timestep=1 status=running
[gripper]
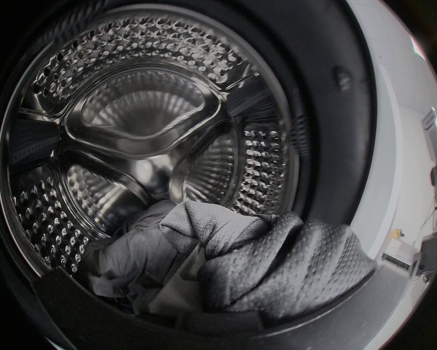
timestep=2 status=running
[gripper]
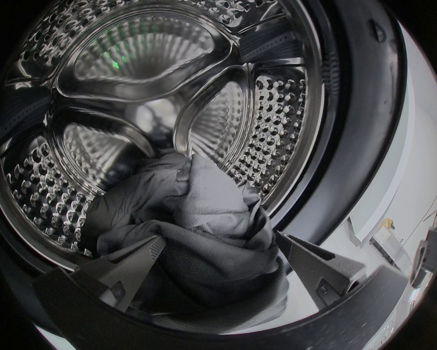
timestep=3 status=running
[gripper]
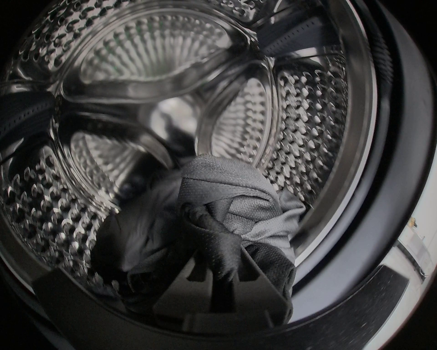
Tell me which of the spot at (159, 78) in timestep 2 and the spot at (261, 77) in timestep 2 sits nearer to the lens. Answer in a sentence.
Of the spot at (159, 78) in timestep 2 and the spot at (261, 77) in timestep 2, the lower depth value goes to the spot at (159, 78) in timestep 2.
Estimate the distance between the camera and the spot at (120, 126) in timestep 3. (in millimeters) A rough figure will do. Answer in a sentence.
The spot at (120, 126) in timestep 3 is at a depth of 147 mm.
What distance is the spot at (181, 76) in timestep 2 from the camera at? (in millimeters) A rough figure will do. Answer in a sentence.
The spot at (181, 76) in timestep 2 is at a depth of 169 mm.
